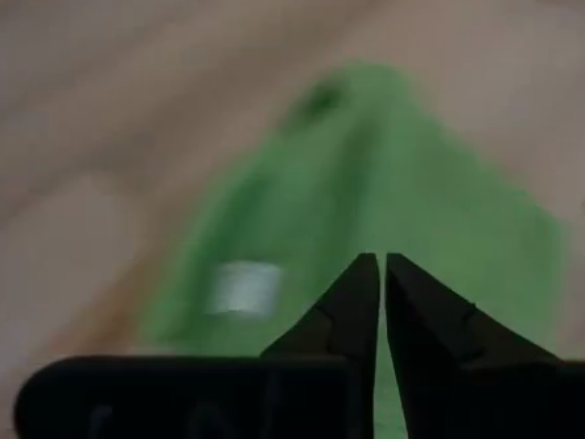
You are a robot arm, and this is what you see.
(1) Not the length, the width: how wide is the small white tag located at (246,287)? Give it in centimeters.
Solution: 3.0 cm
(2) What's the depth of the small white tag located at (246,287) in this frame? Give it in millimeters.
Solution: 191 mm
